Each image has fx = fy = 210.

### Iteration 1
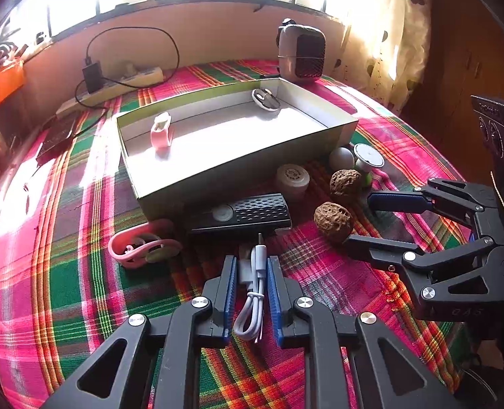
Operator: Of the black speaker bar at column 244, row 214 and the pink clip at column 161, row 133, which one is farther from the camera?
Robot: pink clip

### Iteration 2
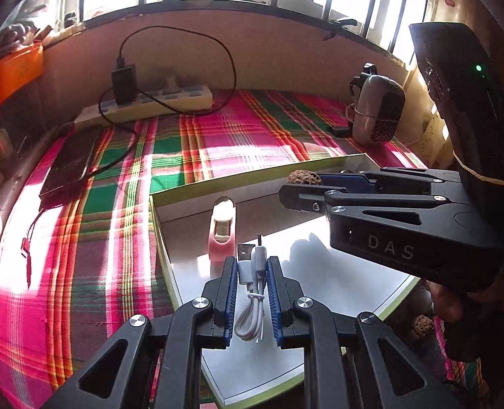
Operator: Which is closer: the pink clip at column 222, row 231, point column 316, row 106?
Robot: pink clip at column 222, row 231
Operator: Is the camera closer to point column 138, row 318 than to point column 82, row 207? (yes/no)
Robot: Yes
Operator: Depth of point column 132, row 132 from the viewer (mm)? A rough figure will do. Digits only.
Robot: 261
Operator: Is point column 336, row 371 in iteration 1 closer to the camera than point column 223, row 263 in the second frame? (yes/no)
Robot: Yes
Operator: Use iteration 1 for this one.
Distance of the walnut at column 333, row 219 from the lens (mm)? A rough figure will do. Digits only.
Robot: 131
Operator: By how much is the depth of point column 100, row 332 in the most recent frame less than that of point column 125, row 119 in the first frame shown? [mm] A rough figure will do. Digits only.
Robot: 95
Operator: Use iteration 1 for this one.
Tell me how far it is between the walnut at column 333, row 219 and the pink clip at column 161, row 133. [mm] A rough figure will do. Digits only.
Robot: 175
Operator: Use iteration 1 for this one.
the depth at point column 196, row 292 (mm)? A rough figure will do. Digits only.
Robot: 116
